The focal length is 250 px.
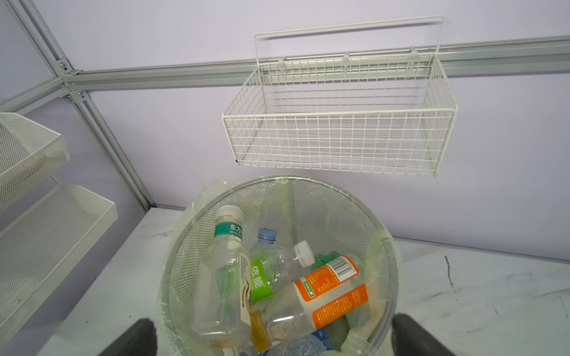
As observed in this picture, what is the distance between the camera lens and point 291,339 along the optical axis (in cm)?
28.1

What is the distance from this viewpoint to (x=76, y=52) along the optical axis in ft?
1.726

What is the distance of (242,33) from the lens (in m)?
0.420

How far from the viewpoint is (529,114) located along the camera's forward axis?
1.322ft

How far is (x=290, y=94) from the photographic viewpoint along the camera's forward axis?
46.1 centimetres

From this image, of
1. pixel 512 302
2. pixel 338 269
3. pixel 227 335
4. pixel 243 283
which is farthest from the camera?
pixel 512 302

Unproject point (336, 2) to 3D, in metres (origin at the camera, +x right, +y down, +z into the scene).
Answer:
(0.070, -0.230, 0.365)

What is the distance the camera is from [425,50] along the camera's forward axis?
0.376 metres

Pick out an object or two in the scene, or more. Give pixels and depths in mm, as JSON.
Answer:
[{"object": "green-label bottle", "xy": [261, 275], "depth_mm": 325}, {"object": "orange-label bottle", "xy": [330, 293], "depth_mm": 292}, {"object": "tall bottle", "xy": [222, 279], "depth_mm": 278}]

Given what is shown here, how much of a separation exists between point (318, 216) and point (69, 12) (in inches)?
23.63

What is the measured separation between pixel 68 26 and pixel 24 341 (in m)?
0.638

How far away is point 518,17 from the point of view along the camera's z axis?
335mm

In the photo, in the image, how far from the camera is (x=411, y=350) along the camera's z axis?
8.1 centimetres

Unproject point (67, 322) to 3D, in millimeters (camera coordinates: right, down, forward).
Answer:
(-511, 315, 533)

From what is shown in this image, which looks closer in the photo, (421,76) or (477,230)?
(421,76)

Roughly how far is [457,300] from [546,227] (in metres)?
0.222

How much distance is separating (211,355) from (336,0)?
17.33 inches

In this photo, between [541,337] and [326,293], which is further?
[541,337]
